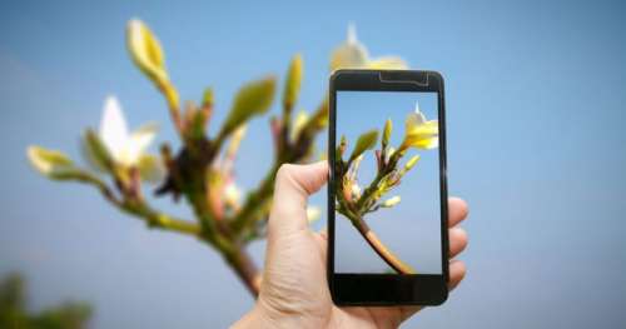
Could you tell me whether the flowering branch at (200, 151) would fit into a gap 0.4 m wide? True or false?
True
I'd like to know the width of the white flower at (127, 143). (in m)
0.065 m
Need to know how long the smartphone at (387, 188) is before moving on. (in m)
My estimate is 0.149 m.
Range to the flowering branch at (200, 151) in m?
Around 0.700 m.
How wide is the smartphone at (387, 188), for grasping purposes in m?
roughly 0.074 m
Give me the depth of the white flower at (127, 143). (in m)
Its depth is about 0.714 m.
